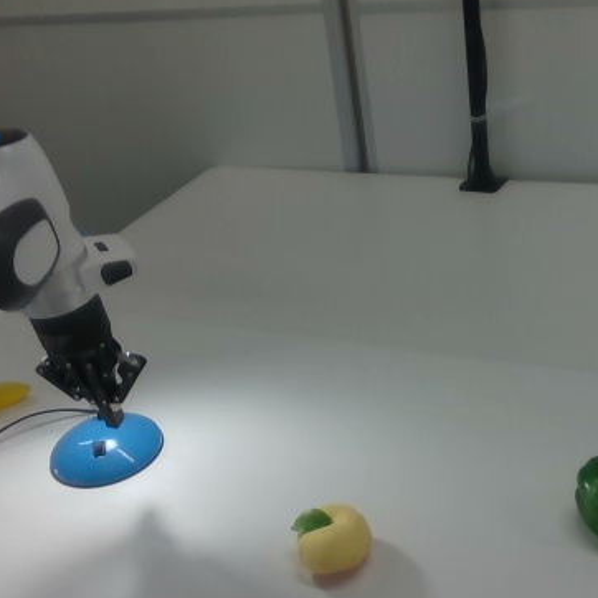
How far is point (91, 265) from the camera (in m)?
1.010
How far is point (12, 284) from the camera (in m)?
0.890
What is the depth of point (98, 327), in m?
1.053
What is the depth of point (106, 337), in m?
1.067
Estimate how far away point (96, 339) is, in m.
1.055
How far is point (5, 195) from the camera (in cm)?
90.3
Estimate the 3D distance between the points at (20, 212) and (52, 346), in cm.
18.3
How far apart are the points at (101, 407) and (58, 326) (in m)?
0.137
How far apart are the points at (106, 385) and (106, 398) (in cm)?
1.7
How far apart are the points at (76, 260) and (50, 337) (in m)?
0.093
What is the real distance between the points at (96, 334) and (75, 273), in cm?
7.8
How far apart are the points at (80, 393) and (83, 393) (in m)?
0.005
